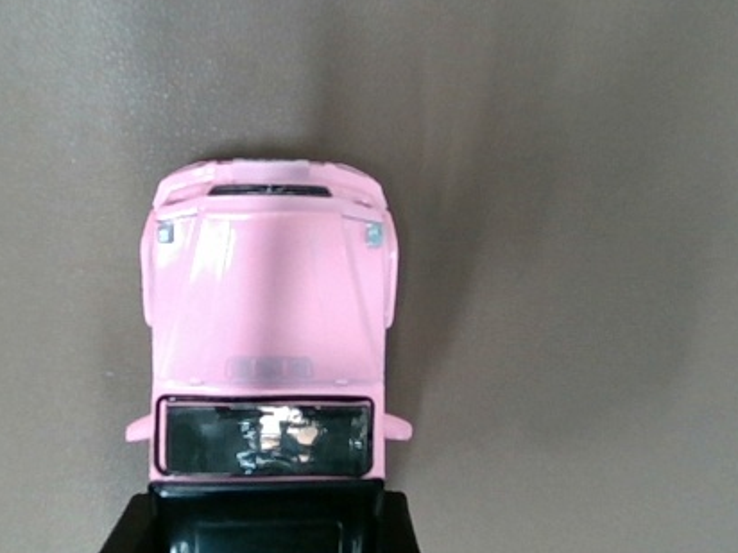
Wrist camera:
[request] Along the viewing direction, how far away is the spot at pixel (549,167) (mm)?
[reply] ~156 mm
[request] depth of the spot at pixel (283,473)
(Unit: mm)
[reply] ~127 mm
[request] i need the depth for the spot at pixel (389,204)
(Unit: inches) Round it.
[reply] ~6 in
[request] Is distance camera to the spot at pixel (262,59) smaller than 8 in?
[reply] Yes
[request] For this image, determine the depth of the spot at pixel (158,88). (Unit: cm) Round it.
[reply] ~14 cm
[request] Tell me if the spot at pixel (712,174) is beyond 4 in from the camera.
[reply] Yes
